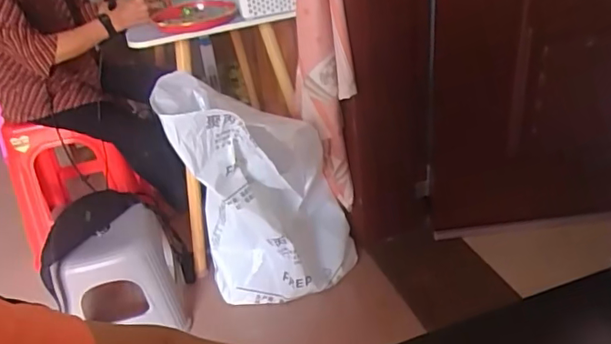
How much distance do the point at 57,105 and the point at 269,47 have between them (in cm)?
59.6

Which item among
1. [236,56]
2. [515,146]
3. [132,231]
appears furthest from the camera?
[236,56]

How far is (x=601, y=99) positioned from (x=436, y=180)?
0.487m

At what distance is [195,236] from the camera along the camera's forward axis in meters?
1.597

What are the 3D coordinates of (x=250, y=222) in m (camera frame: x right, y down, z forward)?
(-0.140, 0.128, 1.351)

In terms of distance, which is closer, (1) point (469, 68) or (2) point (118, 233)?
(2) point (118, 233)

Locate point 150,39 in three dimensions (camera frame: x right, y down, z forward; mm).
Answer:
(-371, -316, 1269)

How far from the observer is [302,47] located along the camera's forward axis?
50.35 inches

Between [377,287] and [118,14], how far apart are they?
991 millimetres

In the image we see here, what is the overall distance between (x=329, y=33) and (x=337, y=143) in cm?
33.1

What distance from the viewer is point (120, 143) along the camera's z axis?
1.474 metres

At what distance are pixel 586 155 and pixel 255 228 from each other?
946 millimetres

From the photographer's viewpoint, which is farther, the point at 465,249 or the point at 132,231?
the point at 465,249

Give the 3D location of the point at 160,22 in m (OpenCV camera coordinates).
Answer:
(-0.347, -0.358, 1.269)

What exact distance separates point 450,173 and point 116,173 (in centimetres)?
98.7

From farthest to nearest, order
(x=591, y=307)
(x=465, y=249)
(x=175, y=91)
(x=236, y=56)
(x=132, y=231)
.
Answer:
(x=236, y=56), (x=465, y=249), (x=132, y=231), (x=175, y=91), (x=591, y=307)

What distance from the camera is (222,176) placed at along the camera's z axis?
1.283 metres

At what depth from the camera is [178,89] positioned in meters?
1.236

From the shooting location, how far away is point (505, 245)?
166.3 cm

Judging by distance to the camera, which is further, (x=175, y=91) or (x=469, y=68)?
(x=469, y=68)

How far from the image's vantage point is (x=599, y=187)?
1.528 metres

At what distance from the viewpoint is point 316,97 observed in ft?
4.389

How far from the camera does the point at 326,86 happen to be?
132.2cm
